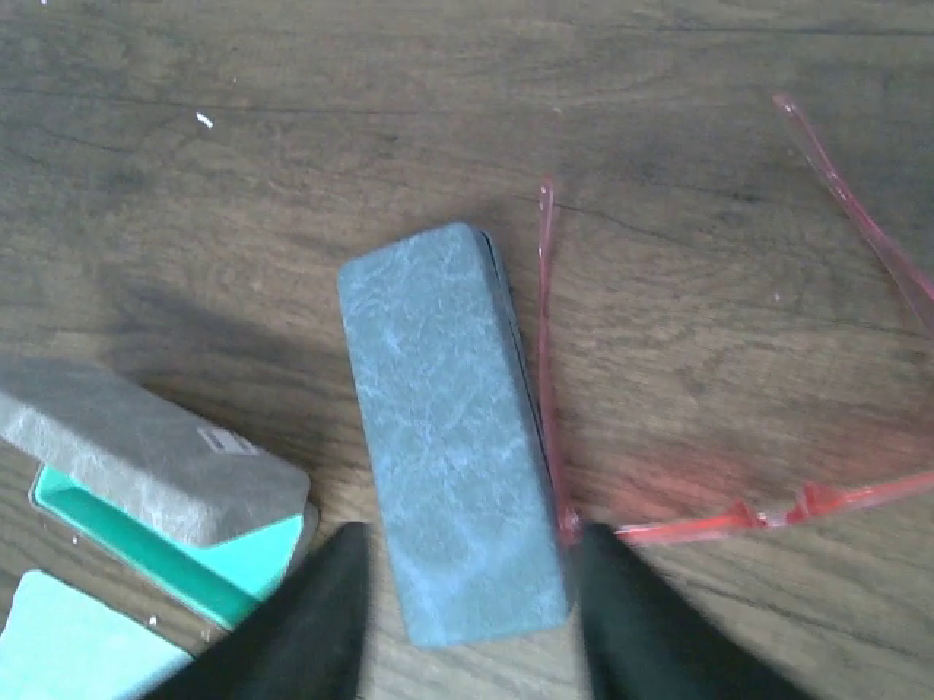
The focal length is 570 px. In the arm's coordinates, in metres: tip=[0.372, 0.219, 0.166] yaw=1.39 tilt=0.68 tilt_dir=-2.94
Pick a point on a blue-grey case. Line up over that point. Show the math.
Blue-grey case: at (453, 426)
Where the gripper would land: (577, 497)
Error right in the picture ≈ -0.043 m
Error up in the picture ≈ 0.028 m
Picture right, in the arm's axes = (cos(yaw), sin(yaw)) = (cos(1.39), sin(1.39)) = (0.180, 0.984)
Picture up, in the arm's axes = (-sin(yaw), cos(yaw)) = (-0.984, 0.180)
Move = error right × picture right + error up × picture up = -0.043 × (0.180, 0.984) + 0.028 × (-0.984, 0.180) = (-0.035, -0.037) m
Goal = tip + move = (0.372, 0.219) + (-0.035, -0.037) = (0.337, 0.182) m
Length of the move = √((-0.035)² + (-0.037)²) = 0.051 m
Lined up to begin with (within 0.02 m)? 0.051 ≥ 0.02, so no
